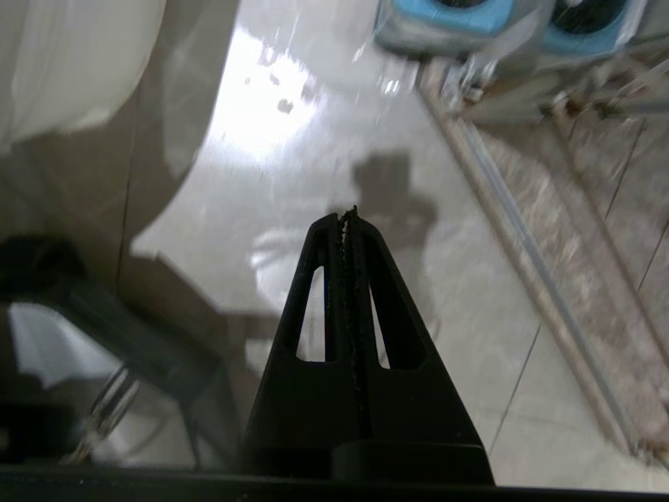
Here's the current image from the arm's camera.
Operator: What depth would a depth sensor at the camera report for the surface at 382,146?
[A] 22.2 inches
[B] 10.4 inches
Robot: [A]
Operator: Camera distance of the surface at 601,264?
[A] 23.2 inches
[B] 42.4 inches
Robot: [A]
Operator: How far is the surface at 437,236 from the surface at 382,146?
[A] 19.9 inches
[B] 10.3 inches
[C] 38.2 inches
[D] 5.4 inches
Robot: [D]
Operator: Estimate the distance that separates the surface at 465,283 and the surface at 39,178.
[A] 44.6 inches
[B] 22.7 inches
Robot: [B]
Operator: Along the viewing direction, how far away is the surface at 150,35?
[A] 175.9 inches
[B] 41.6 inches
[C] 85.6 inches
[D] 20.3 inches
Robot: [D]
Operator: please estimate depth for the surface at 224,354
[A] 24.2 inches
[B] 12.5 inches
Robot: [A]
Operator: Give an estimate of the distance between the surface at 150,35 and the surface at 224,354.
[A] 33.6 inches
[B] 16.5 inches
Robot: [B]
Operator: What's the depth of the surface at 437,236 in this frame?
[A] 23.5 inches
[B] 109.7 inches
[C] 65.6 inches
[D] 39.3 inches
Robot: [A]
